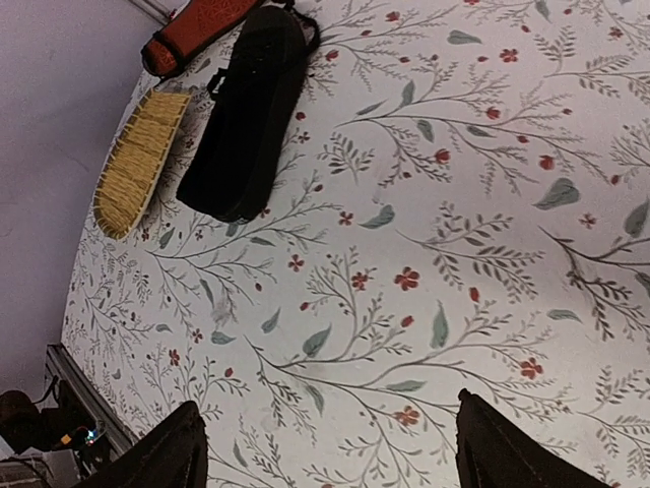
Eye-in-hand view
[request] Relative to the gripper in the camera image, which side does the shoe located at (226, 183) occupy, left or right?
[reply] Left
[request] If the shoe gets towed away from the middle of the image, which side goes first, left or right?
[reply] Left
